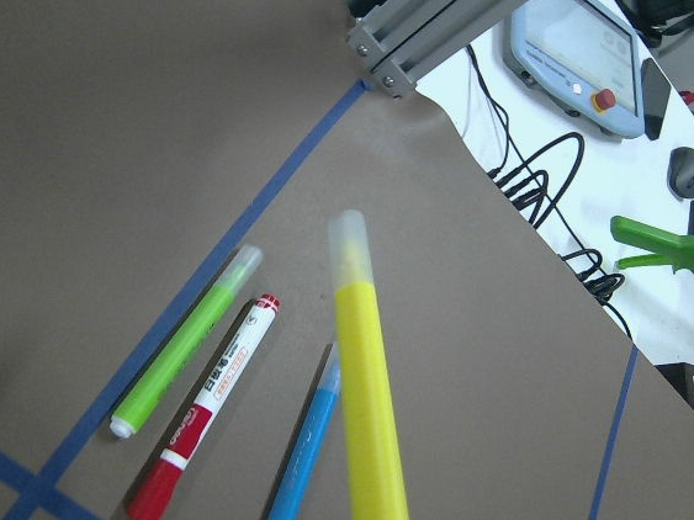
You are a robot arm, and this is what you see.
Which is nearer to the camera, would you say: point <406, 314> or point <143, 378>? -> Point <143, 378>.
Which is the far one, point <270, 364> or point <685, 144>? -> Point <685, 144>.
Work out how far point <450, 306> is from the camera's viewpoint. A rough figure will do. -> 46 centimetres.
